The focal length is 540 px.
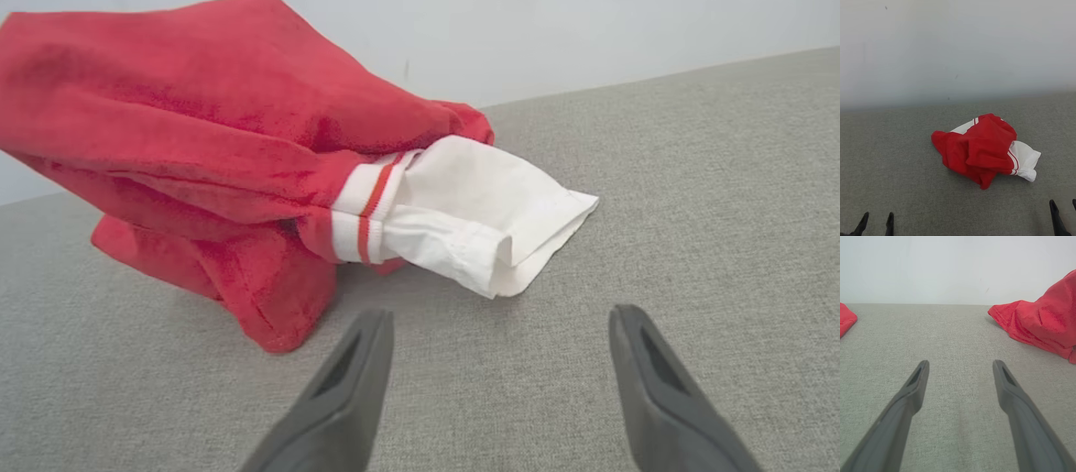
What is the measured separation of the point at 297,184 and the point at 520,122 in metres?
0.24

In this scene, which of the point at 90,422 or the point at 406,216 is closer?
the point at 406,216

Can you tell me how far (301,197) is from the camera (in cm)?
20.7

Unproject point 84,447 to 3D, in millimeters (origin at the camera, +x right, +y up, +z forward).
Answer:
(-149, -95, 256)

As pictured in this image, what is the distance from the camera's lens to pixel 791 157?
276mm

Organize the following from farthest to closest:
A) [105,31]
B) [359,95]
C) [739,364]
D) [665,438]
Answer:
[359,95], [105,31], [739,364], [665,438]

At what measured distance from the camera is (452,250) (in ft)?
0.69

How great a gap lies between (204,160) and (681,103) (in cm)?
31.9

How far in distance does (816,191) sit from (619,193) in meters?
0.10

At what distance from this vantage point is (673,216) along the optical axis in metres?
0.26

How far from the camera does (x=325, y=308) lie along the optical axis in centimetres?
26.7

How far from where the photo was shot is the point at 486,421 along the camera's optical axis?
0.659 ft

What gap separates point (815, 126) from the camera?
298 mm

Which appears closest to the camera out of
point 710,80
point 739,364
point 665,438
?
point 665,438

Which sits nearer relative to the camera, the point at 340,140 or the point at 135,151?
the point at 135,151

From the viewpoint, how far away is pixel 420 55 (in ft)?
2.07

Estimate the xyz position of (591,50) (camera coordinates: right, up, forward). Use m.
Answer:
(0.189, 0.203, 0.593)

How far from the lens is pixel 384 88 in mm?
262

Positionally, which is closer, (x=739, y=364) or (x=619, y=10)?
(x=739, y=364)

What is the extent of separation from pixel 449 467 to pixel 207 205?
0.13 metres

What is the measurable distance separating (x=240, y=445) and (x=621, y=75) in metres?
0.55

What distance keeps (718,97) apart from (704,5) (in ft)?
0.80

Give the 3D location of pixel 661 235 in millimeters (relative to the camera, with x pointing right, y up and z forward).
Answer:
(119, 2, 252)
